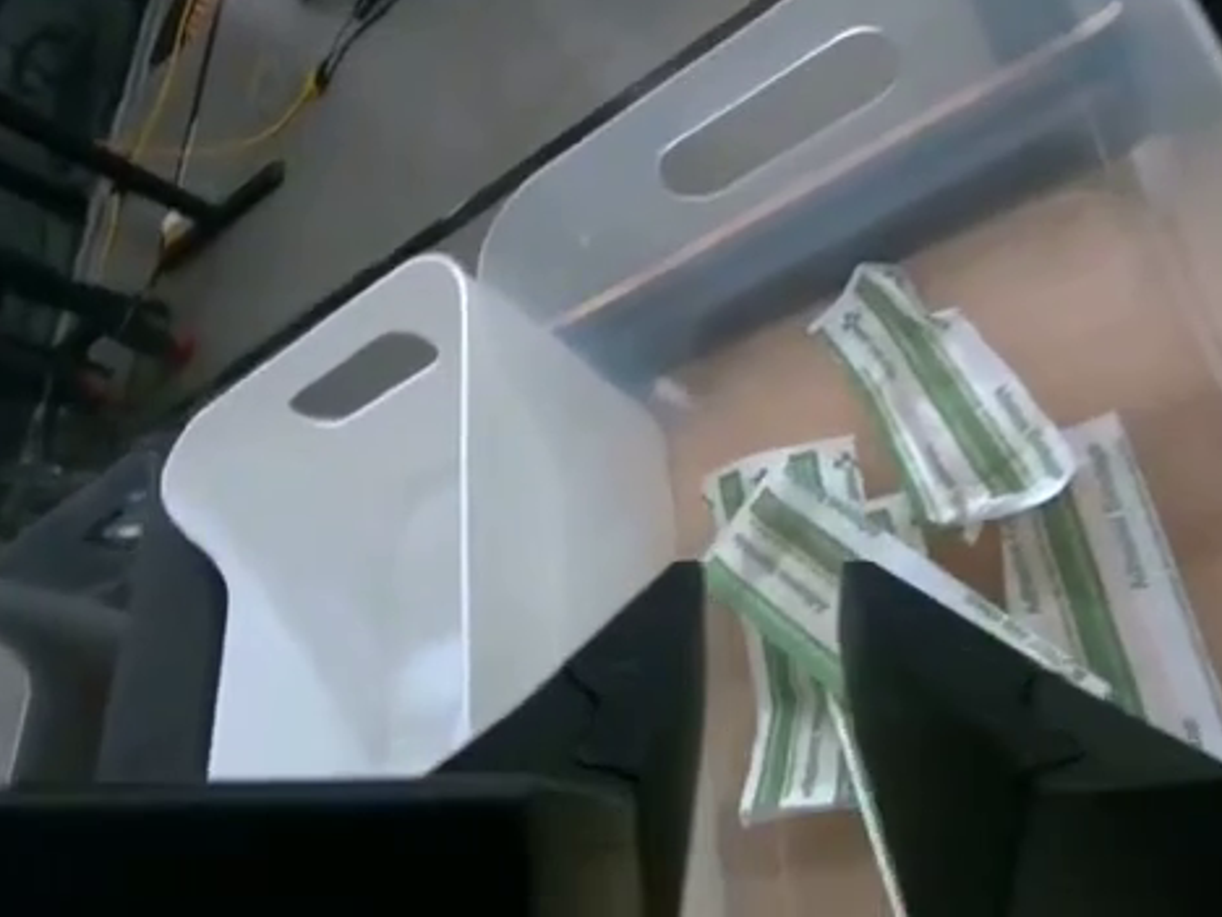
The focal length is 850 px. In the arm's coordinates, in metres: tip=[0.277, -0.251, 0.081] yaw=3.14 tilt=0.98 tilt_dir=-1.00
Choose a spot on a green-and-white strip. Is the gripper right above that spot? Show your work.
Green-and-white strip: pixel (771, 662)
Going straight down, the gripper lands at: (1028, 679)
Error right in the image ≈ -0.058 m
Error up in the image ≈ 0.009 m
Image right, in the arm's axes = (cos(yaw), sin(yaw)) = (cos(3.14), sin(3.14)) = (-1.000, 0.002)
Image up, in the arm's axes = (-sin(yaw), cos(yaw)) = (-0.002, -1.000)
Move = error right * image right + error up * image up = -0.058 * (-1.000, 0.002) + 0.009 * (-0.002, -1.000) = (0.058, -0.009) m
Goal = tip + move = (0.277, -0.251) + (0.058, -0.009) = (0.335, -0.260) m
Length of the move = sqrt(0.058^2 + (-0.009)^2) = 0.059 m
Lined up (within 0.02 m)? 0.059 >= 0.02, so no
